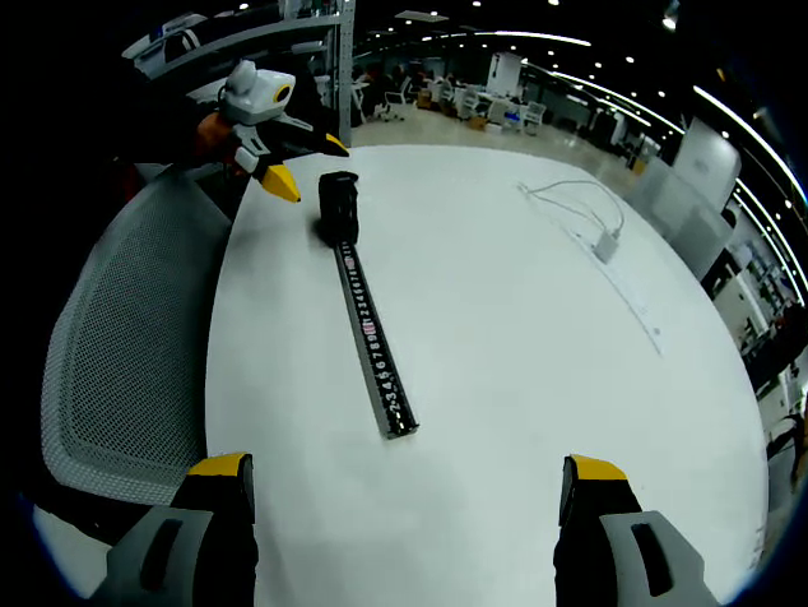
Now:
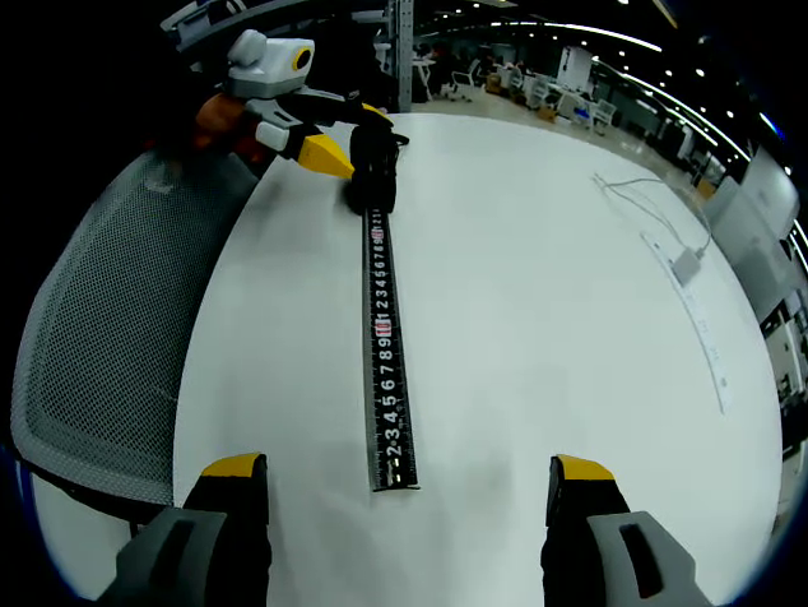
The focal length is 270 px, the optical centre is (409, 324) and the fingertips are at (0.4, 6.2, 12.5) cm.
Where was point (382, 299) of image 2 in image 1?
[364, 309]
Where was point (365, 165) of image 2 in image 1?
[333, 206]
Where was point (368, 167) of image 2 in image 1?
[338, 209]
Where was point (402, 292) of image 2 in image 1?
[375, 304]
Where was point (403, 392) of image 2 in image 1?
[392, 367]
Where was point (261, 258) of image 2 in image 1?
[253, 286]
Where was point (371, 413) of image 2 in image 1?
[374, 391]
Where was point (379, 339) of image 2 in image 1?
[367, 336]
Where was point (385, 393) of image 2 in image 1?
[380, 370]
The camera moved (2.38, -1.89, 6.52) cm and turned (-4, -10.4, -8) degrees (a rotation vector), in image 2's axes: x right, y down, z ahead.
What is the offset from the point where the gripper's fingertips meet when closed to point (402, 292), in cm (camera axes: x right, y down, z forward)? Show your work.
In image 1: (375, 304)
Lens distortion: small
Corrected for the turn = (375, 304) rotated by (4, 10.4, 8) degrees = (428, 284)
Disparity in x = 428 - 402 = 26 px
Pixels from centre = 428 - 409 = 19 px
Depth = (focal length × move right - pixels from centre × move ahead) / disparity = (270 × 2.38 - 19 × 6.52) / 26 = (642.6 - 123.88) / 26 = 518.72 / 26 = 20.0 cm
Right of the camera = (x - centre x) × depth / focal length = (402 - 409) × 20.0 / 270 = -0.5 cm
Down from the camera = (y - centre y) × depth / focal length = (292 - 324) × 20.0 / 270 = -2.4 cm
Offset = (right, down, depth) - fingertips = (-0.5, -2.4, 20.0) - (0.4, 6.2, 12.5) = (-0.9, -8.6, 7.5) cm
Between the fingers? no
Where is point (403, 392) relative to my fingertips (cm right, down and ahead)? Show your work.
In image 1: (392, 367)
Lens distortion: small
Corrected for the turn = (392, 367) rotated by (4, 10.4, 8) degrees = (436, 349)
Disparity in y = 349 - 392 = -43 px
Pixels from centre = 349 - 324 = 25 px
Depth = (focal length × move down - pixels from centre × move ahead) / disparity = (270 × (-1.89) - 25 × 6.52) / (-43) = (-510.3 - 163) / (-43) = -673.3 / (-43) = 15.7 cm
Right of the camera = (x - centre x) × depth / focal length = (403 - 409) × 15.7 / 270 = -0.3 cm
Down from the camera = (y - centre y) × depth / focal length = (392 - 324) × 15.7 / 270 = 4.0 cm
Offset = (right, down, depth) - fingertips = (-0.3, 4.0, 15.7) - (0.4, 6.2, 12.5) = (-0.7, -2.2, 3.2) cm
Between the fingers? no
